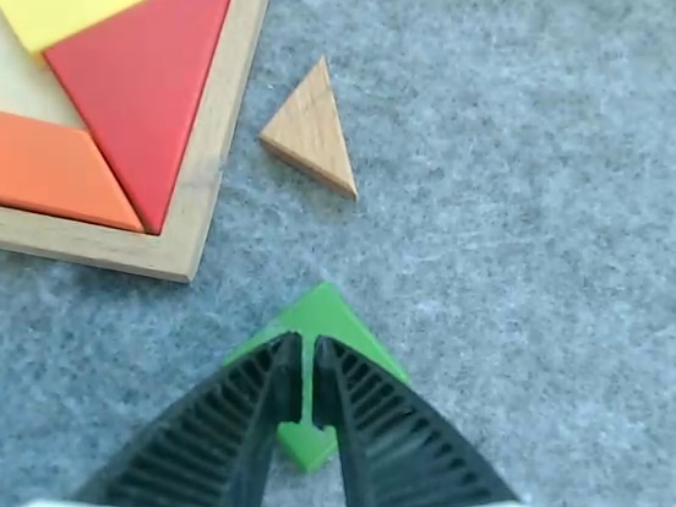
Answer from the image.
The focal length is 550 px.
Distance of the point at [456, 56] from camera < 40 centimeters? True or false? true
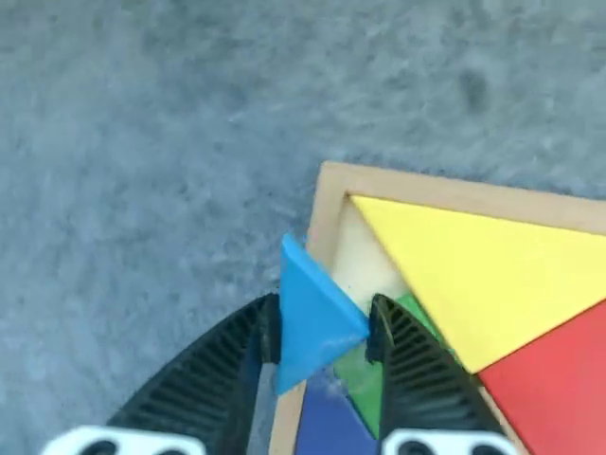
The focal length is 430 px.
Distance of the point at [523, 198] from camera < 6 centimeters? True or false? false
